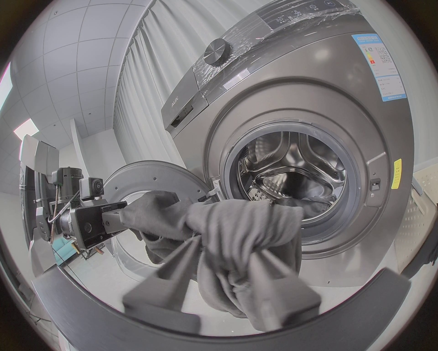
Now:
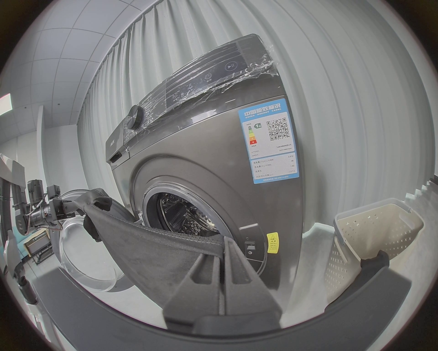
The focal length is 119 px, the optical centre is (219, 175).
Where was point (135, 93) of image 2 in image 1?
[169, 76]
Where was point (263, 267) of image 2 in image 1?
[380, 215]
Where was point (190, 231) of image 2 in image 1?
hidden
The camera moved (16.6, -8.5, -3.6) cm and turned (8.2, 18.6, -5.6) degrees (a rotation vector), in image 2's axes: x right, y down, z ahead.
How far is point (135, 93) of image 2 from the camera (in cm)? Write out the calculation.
In image 1: (169, 76)
Lens distortion: too large to triangulate
Depth by eye ≈ 85.7 cm
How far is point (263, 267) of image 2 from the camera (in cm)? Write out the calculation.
In image 1: (380, 215)
Lens distortion: too large to triangulate
Depth by eye ≈ 22.9 cm
